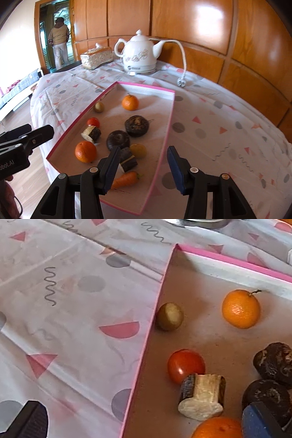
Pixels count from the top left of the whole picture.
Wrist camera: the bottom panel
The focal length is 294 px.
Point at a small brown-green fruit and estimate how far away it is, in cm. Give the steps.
Location: (169, 316)
Edges: (165, 331), (174, 303)
Size in the image = sqrt((174 - 165)^2 + (331 - 303)^2) = 29 px
Actual size: about 2.6 cm
Depth = focal length * actual size / size in the image = 294 * 2.6 / 29 = 26.4 cm
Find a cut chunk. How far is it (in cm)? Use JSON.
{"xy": [203, 395], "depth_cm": 19.1}
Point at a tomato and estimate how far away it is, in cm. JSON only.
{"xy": [186, 365], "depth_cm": 21.6}
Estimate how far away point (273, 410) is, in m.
0.20
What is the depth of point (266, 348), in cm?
25.0
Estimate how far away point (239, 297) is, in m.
0.28
